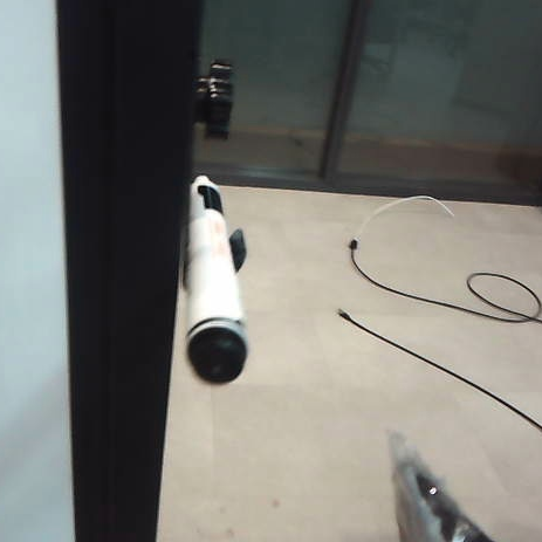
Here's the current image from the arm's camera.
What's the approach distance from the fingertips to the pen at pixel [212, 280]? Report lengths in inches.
About 2.6 inches.
